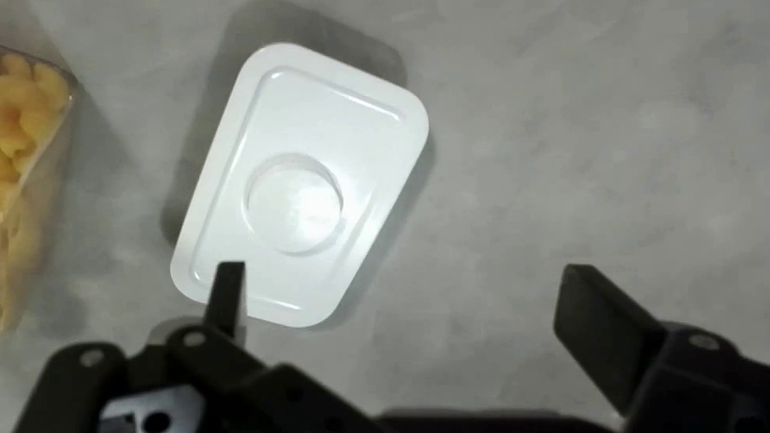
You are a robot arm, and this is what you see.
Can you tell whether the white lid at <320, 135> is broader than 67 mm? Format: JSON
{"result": true}
